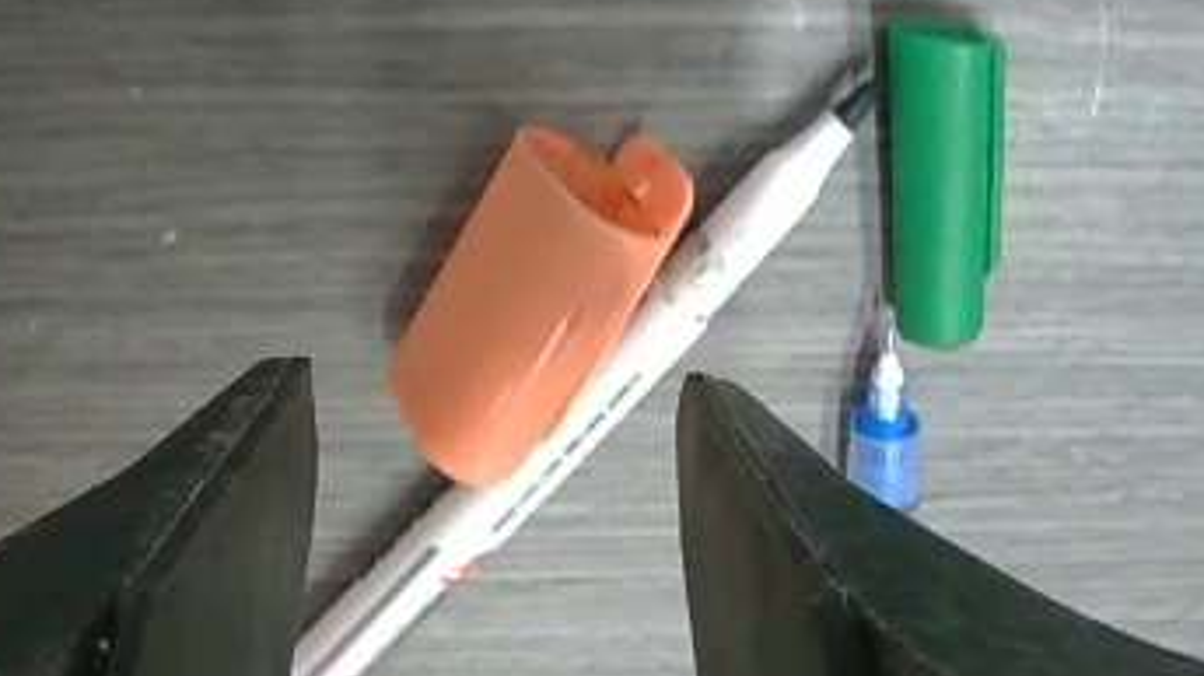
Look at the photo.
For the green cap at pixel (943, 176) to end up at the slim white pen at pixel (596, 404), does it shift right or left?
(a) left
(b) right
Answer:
(a)
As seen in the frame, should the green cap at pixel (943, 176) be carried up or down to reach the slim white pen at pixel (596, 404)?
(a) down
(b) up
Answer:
(a)
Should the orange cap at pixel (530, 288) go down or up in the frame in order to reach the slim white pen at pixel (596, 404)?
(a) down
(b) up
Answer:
(a)
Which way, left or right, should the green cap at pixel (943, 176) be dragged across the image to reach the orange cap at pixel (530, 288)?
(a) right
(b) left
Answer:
(b)
